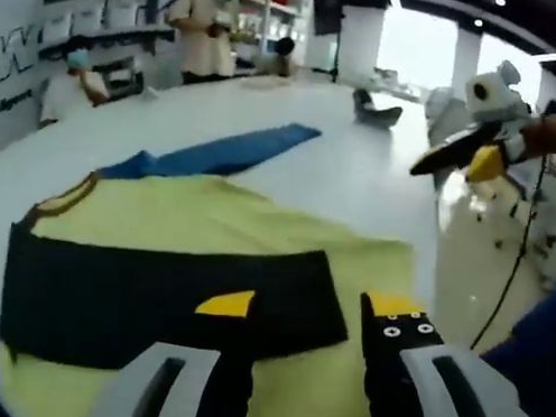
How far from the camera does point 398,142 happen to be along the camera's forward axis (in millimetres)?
522

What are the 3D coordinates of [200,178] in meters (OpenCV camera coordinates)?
(-0.103, -0.038, 0.303)

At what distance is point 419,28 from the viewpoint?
307.9cm

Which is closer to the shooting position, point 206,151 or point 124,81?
point 206,151

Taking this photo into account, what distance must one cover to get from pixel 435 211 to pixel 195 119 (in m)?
0.557

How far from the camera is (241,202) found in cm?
27.0

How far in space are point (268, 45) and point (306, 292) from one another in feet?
12.706

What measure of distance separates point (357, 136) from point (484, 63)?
5.080 meters

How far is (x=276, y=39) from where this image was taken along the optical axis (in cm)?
321.5

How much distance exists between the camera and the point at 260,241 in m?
0.223

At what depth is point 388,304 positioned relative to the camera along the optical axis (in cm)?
9.5

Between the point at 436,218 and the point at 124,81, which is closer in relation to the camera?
the point at 436,218

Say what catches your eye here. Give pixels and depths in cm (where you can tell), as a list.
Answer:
- dark band (164, 302)
- shirt (265, 229): 23.8 cm

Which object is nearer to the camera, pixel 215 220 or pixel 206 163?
pixel 215 220

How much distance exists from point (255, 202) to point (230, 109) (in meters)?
0.482

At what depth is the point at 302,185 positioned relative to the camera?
0.317m

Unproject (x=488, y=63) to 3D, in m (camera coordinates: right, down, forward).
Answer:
(4.044, -2.789, 2.609)

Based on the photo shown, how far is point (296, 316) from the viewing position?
16.0 centimetres
